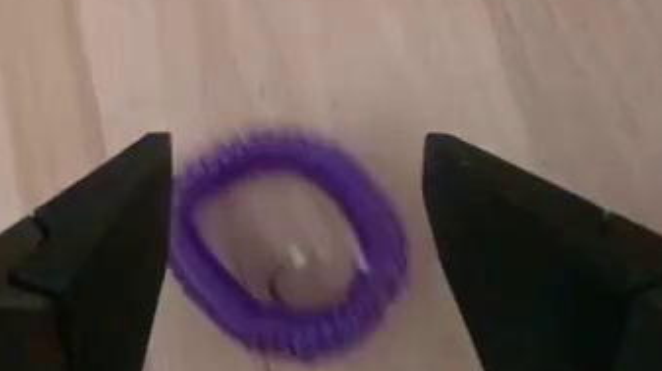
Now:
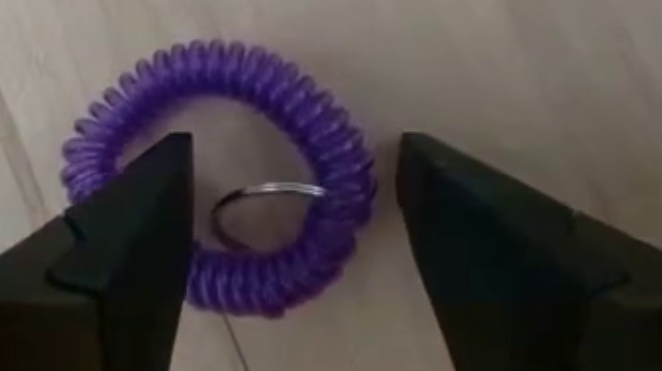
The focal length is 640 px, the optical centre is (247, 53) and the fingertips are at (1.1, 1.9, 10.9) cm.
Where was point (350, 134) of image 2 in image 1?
[393, 219]
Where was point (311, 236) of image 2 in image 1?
[350, 303]
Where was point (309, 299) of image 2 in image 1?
[342, 354]
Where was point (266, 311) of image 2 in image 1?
[303, 356]
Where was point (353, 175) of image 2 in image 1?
[391, 252]
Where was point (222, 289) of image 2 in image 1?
[266, 333]
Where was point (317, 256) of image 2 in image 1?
[353, 317]
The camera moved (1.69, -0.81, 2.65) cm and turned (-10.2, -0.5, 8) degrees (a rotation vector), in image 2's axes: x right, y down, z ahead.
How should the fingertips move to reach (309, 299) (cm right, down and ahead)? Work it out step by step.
Match in image 1: (342, 354)
Lens distortion: small
Without the rotation = (342, 354) rotated by (10.2, 0.5, -8) degrees = (373, 210)
Disparity in y = 210 - 299 = -89 px
Pixels from centre = 210 - 53 = 157 px
Depth = (focal length * move down - pixels from centre * move ahead) / disparity = (640 * (-0.81) - 157 * 2.65) / (-89) = (-518.4 - 416.05) / (-89) = -934.45 / (-89) = 10.5 cm
Right of the camera = (x - centre x) * depth / focal length = (309 - 247) * 10.5 / 640 = 1.0 cm
Down from the camera = (y - centre y) * depth / focal length = (299 - 53) * 10.5 / 640 = 4.0 cm
From the fingertips = (right, down, depth) - fingertips = (1.0, 4.0, 10.5) - (1.1, 1.9, 10.9) = (-0.1, 2.1, -0.4) cm
Would the fingertips close on that exact spot? no
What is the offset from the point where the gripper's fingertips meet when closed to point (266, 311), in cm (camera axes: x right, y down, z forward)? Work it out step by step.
Match in image 1: (303, 356)
Lens distortion: small
Without the rotation = (303, 356) rotated by (10.2, 0.5, -8) degrees = (336, 216)
Disparity in y = 216 - 311 = -95 px
Pixels from centre = 216 - 53 = 163 px
Depth = (focal length * move down - pixels from centre * move ahead) / disparity = (640 * (-0.81) - 163 * 2.65) / (-95) = (-518.4 - 431.95) / (-95) = -950.35 / (-95) = 10.0 cm
Right of the camera = (x - centre x) * depth / focal length = (266 - 247) * 10.0 / 640 = 0.3 cm
Down from the camera = (y - centre y) * depth / focal length = (311 - 53) * 10.0 / 640 = 4.0 cm
From the fingertips = (right, down, depth) - fingertips = (0.3, 4.0, 10.0) - (1.1, 1.9, 10.9) = (-0.8, 2.1, -0.9) cm
Would the fingertips close on that exact spot? maybe
